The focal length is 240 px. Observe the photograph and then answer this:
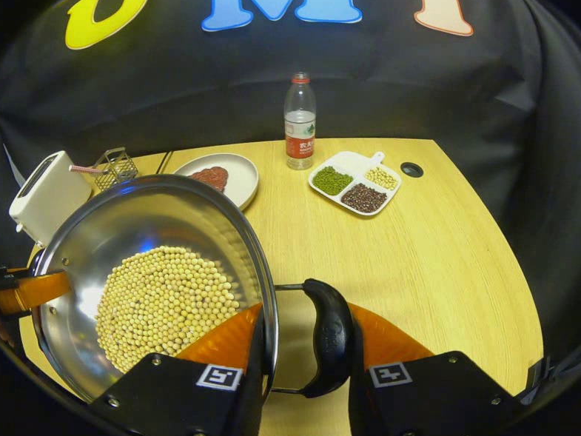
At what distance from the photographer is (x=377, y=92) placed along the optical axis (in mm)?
482

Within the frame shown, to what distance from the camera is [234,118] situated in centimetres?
54.5

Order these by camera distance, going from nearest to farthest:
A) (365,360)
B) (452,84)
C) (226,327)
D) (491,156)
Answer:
(365,360)
(226,327)
(452,84)
(491,156)

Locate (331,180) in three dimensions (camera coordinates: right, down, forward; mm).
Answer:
(82, -83, 461)

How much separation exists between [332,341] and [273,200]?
1.225ft

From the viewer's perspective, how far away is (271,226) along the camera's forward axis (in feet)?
1.358

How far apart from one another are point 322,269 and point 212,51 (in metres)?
0.558

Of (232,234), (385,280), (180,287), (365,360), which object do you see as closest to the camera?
(365,360)

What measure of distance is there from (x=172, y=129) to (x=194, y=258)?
0.508 m

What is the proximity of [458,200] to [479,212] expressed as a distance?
0.058 metres

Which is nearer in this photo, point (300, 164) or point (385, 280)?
point (385, 280)

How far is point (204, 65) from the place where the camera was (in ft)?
1.358

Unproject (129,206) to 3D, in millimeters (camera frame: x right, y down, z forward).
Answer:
(-169, -11, 207)

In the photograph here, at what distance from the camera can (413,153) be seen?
1.760ft

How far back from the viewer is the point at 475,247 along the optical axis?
0.332 metres

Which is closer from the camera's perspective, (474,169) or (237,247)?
(237,247)

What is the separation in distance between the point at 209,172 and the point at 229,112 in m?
0.196

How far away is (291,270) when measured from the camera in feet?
1.152

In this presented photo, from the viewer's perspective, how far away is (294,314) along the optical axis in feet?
0.978

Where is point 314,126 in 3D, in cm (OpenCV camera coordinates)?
(4.6, -20.3, 43.6)

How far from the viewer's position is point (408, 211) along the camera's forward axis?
1.334 feet

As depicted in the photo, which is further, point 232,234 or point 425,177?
point 425,177

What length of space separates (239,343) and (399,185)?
436mm
